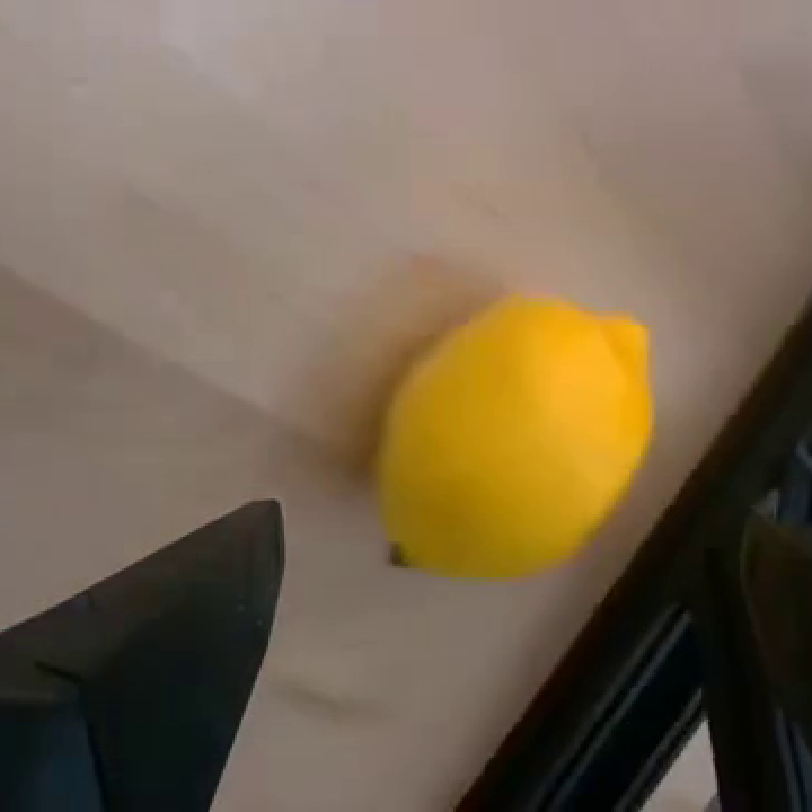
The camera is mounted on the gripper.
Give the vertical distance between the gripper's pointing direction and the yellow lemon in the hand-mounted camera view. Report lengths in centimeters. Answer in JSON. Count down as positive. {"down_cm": -0.1}
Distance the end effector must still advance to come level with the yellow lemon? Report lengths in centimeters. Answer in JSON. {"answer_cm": 5.0}
